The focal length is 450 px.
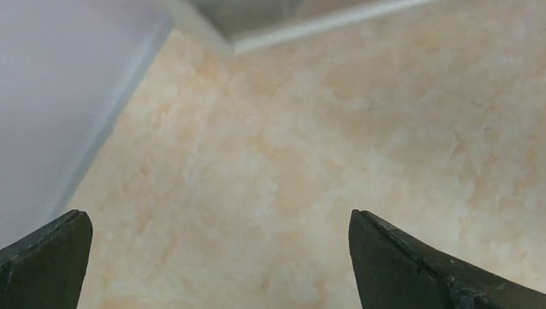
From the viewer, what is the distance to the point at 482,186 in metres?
0.43

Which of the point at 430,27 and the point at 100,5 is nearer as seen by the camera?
the point at 430,27

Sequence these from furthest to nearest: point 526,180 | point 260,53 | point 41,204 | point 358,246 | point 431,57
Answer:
point 41,204 → point 260,53 → point 431,57 → point 526,180 → point 358,246

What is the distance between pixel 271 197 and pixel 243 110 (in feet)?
0.38

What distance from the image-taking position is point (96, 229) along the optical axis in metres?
0.58

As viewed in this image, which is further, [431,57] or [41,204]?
[41,204]

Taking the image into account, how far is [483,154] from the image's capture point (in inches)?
17.14

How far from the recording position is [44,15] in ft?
1.67

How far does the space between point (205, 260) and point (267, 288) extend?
82 mm

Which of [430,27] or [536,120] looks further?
[430,27]

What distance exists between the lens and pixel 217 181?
53.4 centimetres

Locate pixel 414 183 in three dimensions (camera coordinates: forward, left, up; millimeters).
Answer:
(451, -133, -28)

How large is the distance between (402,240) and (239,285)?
1.298 feet

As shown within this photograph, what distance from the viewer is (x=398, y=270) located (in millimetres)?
110

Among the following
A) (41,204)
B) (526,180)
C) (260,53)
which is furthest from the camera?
(41,204)

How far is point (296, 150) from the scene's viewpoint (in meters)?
0.51

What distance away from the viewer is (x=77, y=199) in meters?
0.61

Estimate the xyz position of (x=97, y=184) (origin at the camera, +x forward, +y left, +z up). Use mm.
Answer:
(605, 244, -42)

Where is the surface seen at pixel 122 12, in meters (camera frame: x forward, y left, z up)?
(0.590, 0.203, 0.191)

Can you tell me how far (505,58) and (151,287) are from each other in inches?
17.60

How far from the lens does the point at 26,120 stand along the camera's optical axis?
0.55 meters

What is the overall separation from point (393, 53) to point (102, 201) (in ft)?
1.34

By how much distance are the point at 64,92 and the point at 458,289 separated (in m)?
0.59
